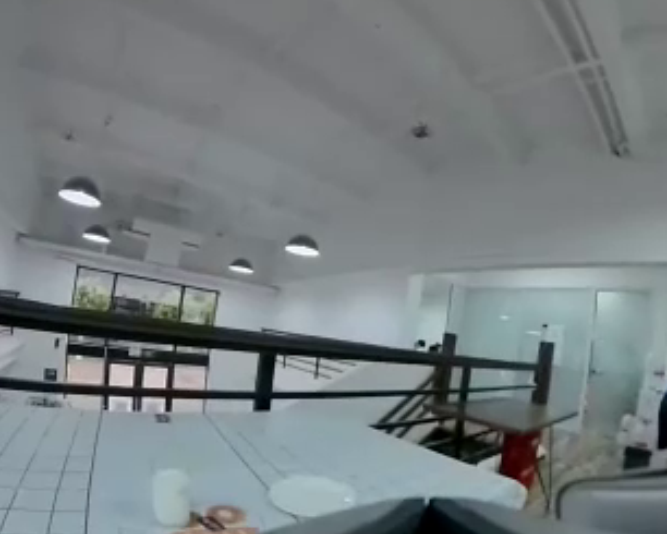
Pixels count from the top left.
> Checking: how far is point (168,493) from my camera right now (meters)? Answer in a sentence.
The distance between the lens and point (168,493) is 0.37 m.
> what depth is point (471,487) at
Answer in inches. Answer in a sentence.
The distance between the lens and point (471,487) is 21 in.
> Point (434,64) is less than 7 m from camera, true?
yes
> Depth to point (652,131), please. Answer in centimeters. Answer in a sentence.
From the lens, point (652,131) is about 229 cm away.
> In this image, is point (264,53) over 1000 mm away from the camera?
yes
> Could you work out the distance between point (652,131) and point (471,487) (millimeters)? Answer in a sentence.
The distance of point (652,131) from point (471,487) is about 3828 mm.
